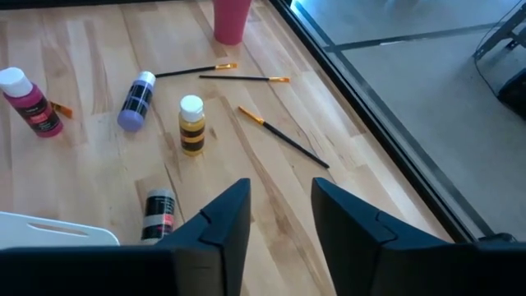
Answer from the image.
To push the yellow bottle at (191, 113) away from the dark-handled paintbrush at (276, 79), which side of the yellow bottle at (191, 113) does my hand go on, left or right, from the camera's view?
right
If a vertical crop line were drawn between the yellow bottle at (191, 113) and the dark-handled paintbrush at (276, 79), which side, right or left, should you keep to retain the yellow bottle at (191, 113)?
left
